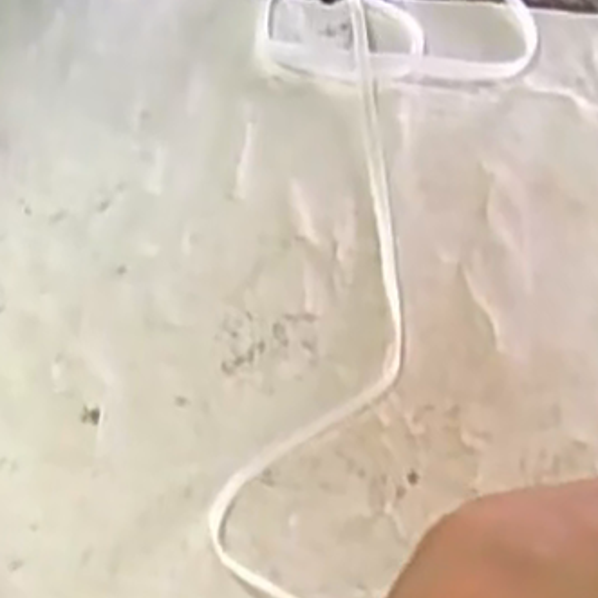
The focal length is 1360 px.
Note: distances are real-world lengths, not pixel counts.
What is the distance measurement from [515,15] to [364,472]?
0.582 ft

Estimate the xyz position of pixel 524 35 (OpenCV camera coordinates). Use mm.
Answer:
(70, -82, 425)

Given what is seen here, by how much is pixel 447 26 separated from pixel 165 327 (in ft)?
0.491

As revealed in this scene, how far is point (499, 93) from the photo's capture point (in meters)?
0.412

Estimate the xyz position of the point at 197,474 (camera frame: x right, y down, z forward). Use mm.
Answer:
(-24, 40, 318)

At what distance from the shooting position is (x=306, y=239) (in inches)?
14.39

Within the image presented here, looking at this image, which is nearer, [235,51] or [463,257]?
[463,257]

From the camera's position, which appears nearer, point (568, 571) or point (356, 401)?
point (568, 571)

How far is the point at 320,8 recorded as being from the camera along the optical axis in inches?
16.97

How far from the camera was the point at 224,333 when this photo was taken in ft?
1.126

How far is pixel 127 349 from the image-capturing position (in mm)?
336

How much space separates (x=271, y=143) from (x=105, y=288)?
72mm

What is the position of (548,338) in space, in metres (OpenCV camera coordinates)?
(0.063, 0.010, 0.355)

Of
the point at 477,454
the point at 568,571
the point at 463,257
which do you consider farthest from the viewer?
the point at 463,257

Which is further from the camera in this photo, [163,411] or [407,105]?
[407,105]

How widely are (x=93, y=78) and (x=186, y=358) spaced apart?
107 mm

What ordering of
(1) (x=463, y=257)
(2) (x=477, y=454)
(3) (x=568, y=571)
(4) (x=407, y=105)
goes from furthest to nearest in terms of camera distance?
(4) (x=407, y=105) > (1) (x=463, y=257) > (2) (x=477, y=454) > (3) (x=568, y=571)

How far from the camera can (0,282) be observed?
34.7cm

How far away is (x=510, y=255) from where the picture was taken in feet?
1.217

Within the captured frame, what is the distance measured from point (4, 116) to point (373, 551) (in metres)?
0.166

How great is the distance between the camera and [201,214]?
368mm

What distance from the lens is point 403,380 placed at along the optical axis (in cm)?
34.1
